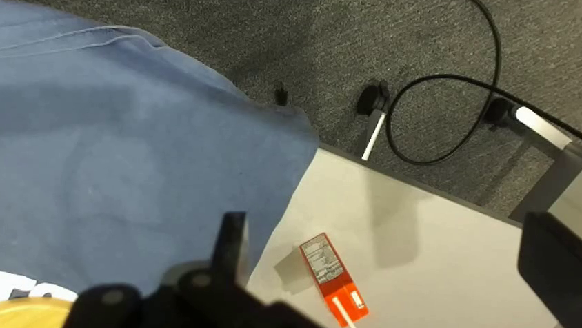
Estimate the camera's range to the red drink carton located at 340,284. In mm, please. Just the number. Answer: 483
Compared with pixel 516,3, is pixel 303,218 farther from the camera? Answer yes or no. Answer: no
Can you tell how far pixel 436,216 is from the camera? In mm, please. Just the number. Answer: 581
